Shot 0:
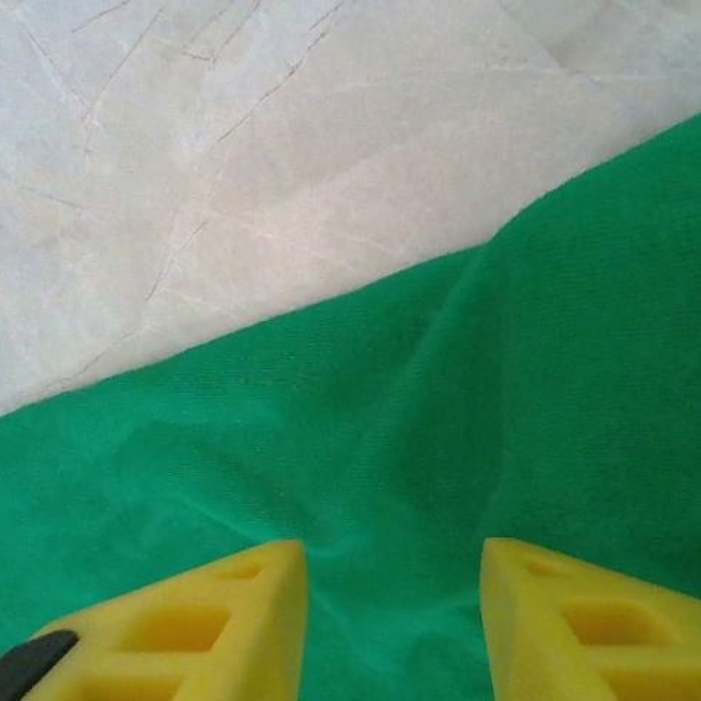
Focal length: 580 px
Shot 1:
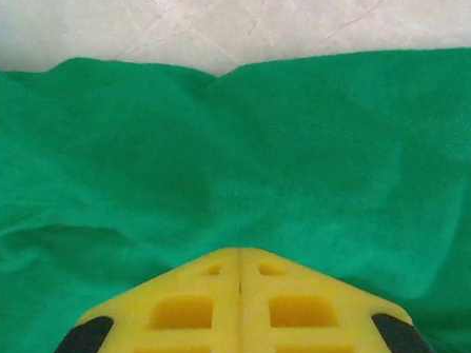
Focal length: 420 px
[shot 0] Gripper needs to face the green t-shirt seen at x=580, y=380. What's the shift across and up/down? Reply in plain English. Aiming the tool tip at the green t-shirt seen at x=580, y=380 without moving forward requires 28 mm right and 31 mm up.
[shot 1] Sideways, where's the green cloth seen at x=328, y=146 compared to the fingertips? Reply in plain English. Seen from the wrist camera, the green cloth seen at x=328, y=146 is offset from the fingertips by 25 mm right.
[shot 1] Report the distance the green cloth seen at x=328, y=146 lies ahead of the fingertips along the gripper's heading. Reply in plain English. The along-axis distance from the fingertips to the green cloth seen at x=328, y=146 works out to 32 mm.
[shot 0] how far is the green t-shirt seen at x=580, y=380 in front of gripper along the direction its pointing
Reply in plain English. The approach depth from the fingertips to the green t-shirt seen at x=580, y=380 is about 8 mm.
